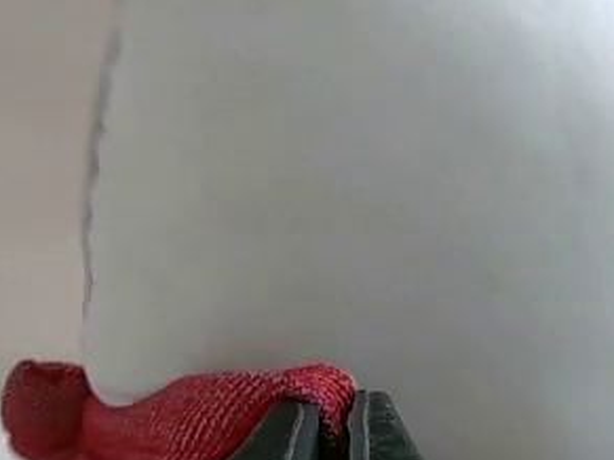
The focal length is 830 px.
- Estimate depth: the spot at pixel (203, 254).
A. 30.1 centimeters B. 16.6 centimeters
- B
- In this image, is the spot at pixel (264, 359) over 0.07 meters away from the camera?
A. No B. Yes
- B
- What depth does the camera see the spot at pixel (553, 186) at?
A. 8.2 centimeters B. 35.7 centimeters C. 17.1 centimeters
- C
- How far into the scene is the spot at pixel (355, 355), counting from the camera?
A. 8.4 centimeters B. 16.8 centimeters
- B
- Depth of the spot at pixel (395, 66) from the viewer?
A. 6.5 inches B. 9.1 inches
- A
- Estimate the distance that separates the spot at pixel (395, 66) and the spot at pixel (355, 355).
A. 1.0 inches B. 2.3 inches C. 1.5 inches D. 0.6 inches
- B
